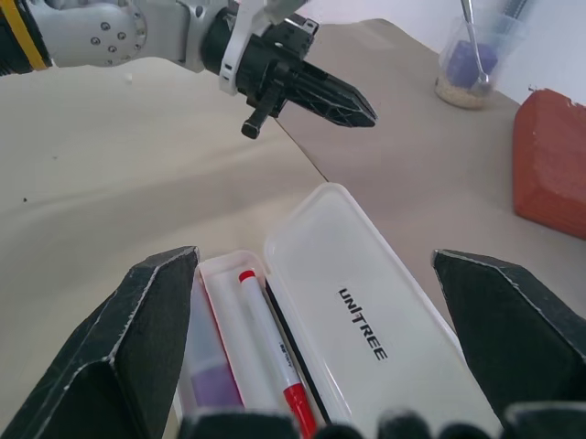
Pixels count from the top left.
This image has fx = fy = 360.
Q1. Need the closer of the spot at pixel x=187, y=300 and the marker near x=265, y=337 to the camera.
(A) the marker near x=265, y=337
(B) the spot at pixel x=187, y=300
A1. B

Q2. Give me the range from the camera to the lid near x=366, y=321.
(A) 13.2 cm
(B) 23.7 cm
A2. B

Q3. Give me the range from the camera to the spot at pixel x=385, y=310.
(A) 41.4 cm
(B) 23.0 cm
A3. B

Q4. If you stretched a string from the spot at pixel x=146, y=263 straight to the marker near x=265, y=337, how long would it be?
(A) 35.6 cm
(B) 110.5 cm
(C) 20.2 cm
(D) 62.7 cm
A4. C

Q5. Where along the depth axis is the spot at pixel x=533, y=401, counting from the camera?
(A) 6.5 cm
(B) 3.5 cm
A5. A

Q6. Give the depth of the spot at pixel x=183, y=343 relative to the camera.
(A) 5.9 cm
(B) 13.0 cm
(C) 3.9 cm
(D) 8.7 cm
A6. D

